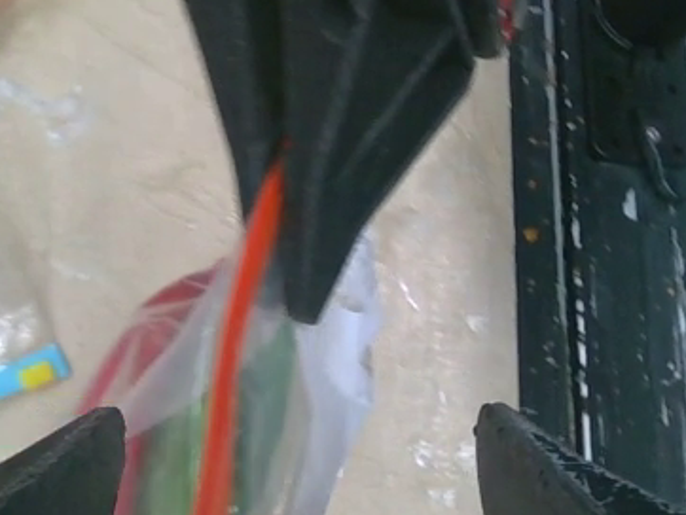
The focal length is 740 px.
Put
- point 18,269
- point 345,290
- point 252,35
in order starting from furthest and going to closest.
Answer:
point 18,269 → point 345,290 → point 252,35

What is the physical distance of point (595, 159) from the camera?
1.439 feet

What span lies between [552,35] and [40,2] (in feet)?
0.979

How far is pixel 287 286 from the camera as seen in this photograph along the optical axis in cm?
18.4

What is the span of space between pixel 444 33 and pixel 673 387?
30.9cm

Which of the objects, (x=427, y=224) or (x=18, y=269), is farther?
(x=427, y=224)

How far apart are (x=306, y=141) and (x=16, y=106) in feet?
0.908

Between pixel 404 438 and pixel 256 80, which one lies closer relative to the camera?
pixel 256 80

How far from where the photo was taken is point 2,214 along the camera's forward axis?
0.362m

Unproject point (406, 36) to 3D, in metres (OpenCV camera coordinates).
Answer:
(0.015, -0.050, 0.172)

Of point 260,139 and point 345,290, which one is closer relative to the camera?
point 260,139

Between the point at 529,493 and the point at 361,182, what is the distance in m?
0.093

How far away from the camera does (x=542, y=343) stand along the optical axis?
0.403 meters

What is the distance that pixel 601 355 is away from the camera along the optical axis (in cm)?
40.5

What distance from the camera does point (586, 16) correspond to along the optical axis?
0.460m

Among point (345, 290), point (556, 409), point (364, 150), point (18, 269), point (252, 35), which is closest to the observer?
point (252, 35)

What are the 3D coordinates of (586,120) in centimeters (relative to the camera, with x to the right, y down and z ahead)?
(14.5, -8.1, 44.4)

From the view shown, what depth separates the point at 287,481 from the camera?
16.9 centimetres

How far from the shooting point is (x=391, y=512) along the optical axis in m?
0.360

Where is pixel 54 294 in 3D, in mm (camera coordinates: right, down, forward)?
(-140, 18, 356)

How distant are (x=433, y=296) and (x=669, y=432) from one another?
15.0cm

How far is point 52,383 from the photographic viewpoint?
34.3 cm

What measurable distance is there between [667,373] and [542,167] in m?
0.137
